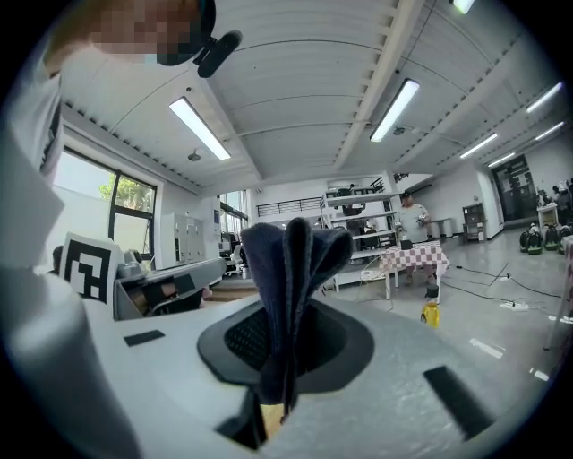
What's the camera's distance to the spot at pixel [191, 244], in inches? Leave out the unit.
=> 95.0
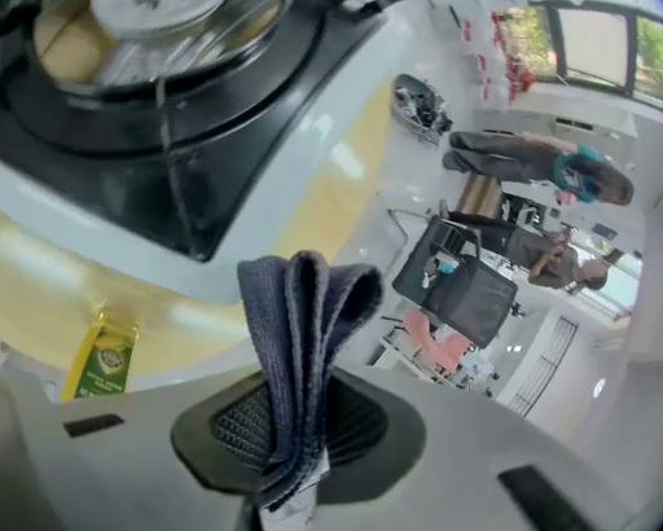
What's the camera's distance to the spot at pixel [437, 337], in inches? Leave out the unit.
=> 73.7
